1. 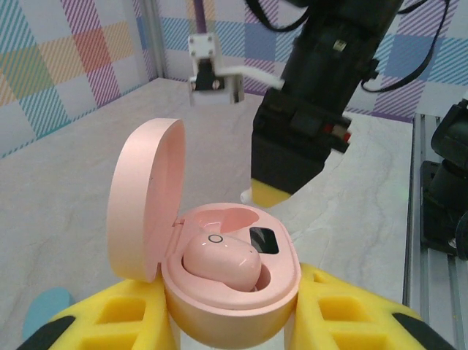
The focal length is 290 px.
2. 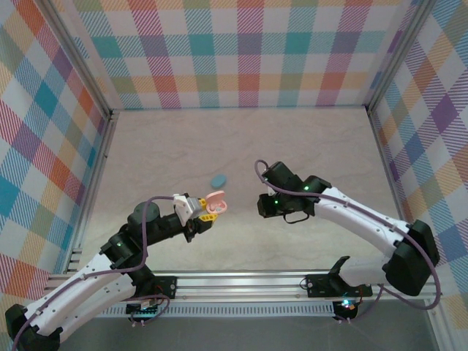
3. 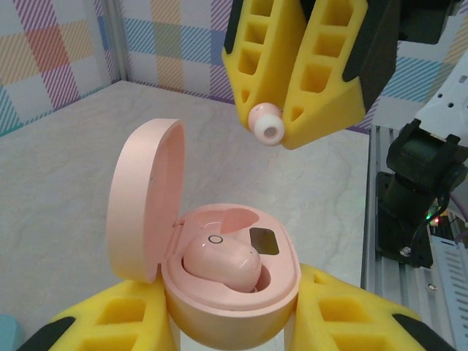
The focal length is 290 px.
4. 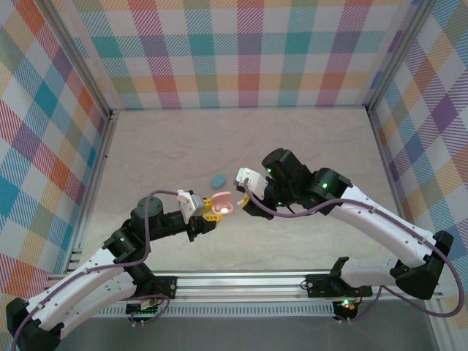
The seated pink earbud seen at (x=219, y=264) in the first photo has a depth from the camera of 7.1 centimetres.
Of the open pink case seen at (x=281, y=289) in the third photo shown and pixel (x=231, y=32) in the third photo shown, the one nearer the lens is the open pink case seen at (x=281, y=289) in the third photo shown.
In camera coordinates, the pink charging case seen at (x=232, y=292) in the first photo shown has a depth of 6.7 centimetres.
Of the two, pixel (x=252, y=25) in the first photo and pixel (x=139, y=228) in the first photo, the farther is pixel (x=252, y=25) in the first photo.
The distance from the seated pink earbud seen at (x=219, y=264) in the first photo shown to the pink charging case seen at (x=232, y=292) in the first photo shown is 0.7 centimetres.
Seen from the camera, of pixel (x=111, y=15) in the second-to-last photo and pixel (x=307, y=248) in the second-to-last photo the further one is pixel (x=111, y=15) in the second-to-last photo.
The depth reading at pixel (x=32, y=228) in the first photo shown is 41.0 centimetres.
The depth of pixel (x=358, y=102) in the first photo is 70.9 centimetres.
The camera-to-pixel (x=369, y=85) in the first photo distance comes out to 67.5 centimetres.
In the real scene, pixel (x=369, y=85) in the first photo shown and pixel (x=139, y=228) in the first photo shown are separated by 74.4 centimetres, point to point.
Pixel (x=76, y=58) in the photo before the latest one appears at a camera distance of 73.9 centimetres.
